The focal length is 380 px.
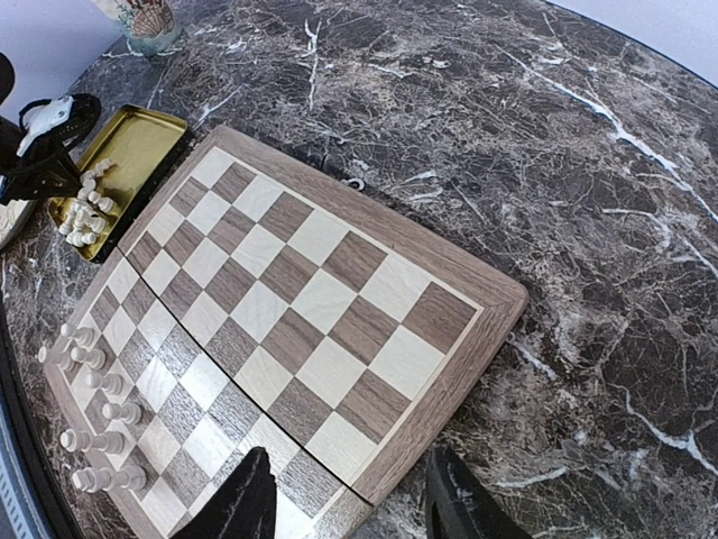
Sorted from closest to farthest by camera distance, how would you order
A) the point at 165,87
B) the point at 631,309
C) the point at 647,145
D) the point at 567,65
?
the point at 631,309 < the point at 647,145 < the point at 567,65 < the point at 165,87

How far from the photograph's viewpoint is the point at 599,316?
202 mm

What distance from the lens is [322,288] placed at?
230mm

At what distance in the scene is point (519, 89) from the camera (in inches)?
10.96

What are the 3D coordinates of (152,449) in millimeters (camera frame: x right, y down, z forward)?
(-133, 121, 217)

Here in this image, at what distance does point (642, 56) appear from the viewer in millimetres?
261

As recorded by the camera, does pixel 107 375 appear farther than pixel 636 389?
Yes

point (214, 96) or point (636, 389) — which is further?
point (214, 96)

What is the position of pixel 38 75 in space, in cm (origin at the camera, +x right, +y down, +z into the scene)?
(-62.1, -38.9, 52.7)

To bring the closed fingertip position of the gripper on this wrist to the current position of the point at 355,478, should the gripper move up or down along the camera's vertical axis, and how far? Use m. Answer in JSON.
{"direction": "down", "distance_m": 0.058}

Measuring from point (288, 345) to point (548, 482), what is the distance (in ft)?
0.567

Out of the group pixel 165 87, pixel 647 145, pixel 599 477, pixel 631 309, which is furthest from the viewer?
pixel 165 87

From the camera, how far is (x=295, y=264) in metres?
0.240

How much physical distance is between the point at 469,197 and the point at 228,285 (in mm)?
175

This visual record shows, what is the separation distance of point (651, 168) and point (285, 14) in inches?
17.47

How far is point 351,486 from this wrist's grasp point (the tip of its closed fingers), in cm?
10.7

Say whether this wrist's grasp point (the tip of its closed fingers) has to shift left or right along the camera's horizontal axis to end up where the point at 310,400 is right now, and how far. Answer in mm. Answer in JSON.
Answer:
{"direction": "left", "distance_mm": 22}

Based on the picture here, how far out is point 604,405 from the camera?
182 mm

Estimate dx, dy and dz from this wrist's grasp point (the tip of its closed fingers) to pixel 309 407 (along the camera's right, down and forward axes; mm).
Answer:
(-22, 24, 110)

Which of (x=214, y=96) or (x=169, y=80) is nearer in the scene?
(x=214, y=96)

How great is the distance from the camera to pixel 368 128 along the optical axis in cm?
30.0

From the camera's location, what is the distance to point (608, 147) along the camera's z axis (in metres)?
0.239

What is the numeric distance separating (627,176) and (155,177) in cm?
41.4

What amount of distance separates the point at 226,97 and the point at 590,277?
0.378 metres

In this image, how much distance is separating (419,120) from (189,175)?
0.196 m

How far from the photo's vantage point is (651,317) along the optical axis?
19.1 centimetres

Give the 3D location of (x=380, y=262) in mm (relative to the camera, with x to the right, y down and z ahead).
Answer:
(19, -5, 226)
